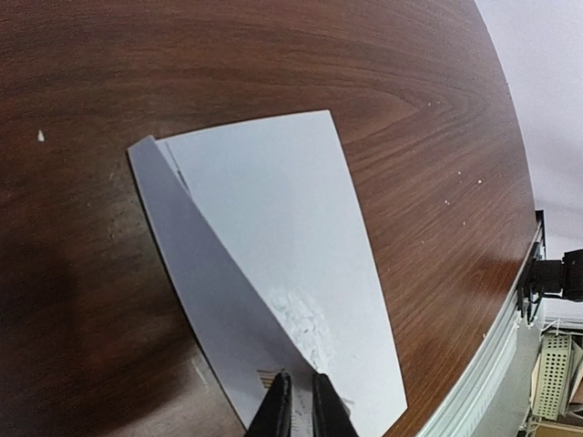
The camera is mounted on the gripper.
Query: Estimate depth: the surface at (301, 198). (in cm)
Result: 15.4cm
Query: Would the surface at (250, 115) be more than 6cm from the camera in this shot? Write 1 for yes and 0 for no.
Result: 1
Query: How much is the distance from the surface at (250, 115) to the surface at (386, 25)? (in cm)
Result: 17.8cm
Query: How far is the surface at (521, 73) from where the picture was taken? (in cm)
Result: 49.4cm
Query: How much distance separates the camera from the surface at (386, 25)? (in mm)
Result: 220mm
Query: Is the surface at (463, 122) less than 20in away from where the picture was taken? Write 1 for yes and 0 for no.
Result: 1
